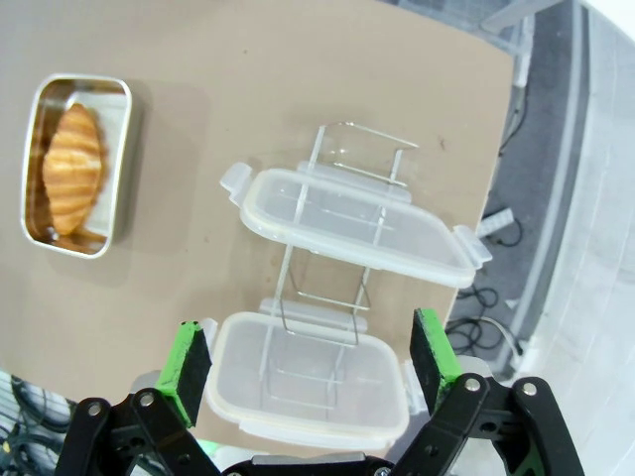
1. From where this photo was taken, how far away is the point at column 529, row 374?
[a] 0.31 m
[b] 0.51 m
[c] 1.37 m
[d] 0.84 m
c
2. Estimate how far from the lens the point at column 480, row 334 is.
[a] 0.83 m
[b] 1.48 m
b
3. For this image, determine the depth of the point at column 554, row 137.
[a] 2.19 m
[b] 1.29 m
b
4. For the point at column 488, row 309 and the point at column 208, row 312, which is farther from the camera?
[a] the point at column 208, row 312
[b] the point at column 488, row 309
b
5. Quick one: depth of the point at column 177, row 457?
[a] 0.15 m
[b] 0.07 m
b
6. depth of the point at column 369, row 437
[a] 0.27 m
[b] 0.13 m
a
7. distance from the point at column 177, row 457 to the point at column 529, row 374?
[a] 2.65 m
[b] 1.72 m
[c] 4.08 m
b
